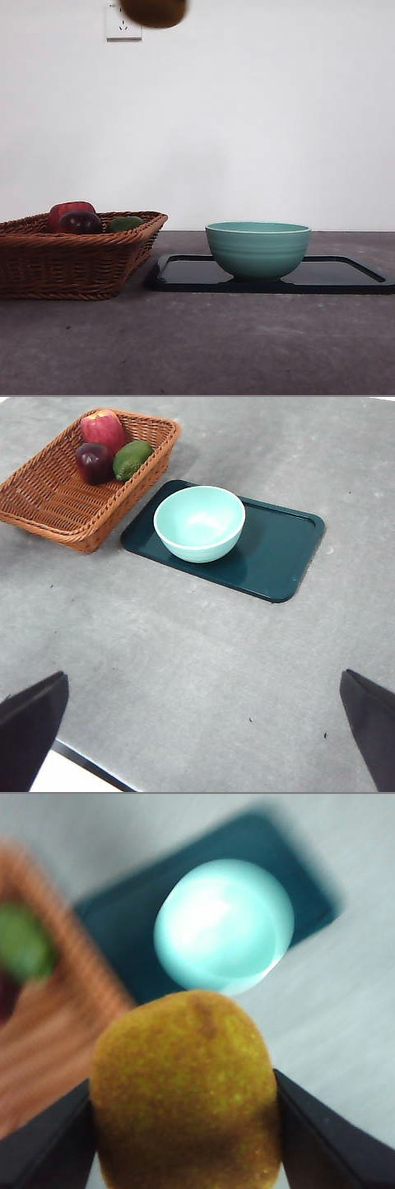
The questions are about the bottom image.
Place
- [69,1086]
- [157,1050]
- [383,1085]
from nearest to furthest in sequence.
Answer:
[157,1050] → [69,1086] → [383,1085]

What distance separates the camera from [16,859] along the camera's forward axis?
1.127 ft

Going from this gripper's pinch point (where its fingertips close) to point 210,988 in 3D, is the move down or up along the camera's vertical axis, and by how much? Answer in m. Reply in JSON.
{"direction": "up", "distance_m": 0.033}

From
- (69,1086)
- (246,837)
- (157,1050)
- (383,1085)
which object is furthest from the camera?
(246,837)

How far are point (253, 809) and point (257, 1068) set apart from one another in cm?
41.0

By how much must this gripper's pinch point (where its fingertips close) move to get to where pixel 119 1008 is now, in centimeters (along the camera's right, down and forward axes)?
(-6.8, -1.5, 20.7)

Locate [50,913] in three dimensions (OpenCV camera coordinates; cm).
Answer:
(-13.4, -7.1, 34.0)

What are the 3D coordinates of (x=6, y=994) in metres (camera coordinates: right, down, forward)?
(-0.172, 0.003, 0.333)

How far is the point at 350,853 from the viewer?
43.5 cm

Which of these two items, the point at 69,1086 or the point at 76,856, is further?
the point at 76,856

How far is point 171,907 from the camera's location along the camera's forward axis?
367 millimetres

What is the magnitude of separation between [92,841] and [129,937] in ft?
0.391

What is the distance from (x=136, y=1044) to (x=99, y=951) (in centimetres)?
32.4

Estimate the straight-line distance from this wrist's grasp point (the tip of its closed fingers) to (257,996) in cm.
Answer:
29.2

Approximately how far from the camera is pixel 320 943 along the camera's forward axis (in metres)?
0.418

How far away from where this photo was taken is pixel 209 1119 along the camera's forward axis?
86mm

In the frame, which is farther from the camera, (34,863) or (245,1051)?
(34,863)

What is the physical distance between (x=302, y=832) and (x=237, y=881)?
0.392 ft

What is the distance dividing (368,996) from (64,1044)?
1.074ft

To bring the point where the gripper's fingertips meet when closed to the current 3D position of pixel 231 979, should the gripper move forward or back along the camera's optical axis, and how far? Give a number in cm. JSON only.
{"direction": "forward", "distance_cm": 25.4}

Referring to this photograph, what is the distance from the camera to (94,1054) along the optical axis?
0.098 m

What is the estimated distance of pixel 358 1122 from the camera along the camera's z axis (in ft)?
1.291

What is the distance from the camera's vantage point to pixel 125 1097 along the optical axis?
88mm

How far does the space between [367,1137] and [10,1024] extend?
0.370m

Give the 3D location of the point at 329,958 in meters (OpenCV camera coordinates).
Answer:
(0.145, -0.036, 0.417)

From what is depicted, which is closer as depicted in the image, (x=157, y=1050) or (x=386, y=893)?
(x=157, y=1050)

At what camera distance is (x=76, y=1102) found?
0.327 feet
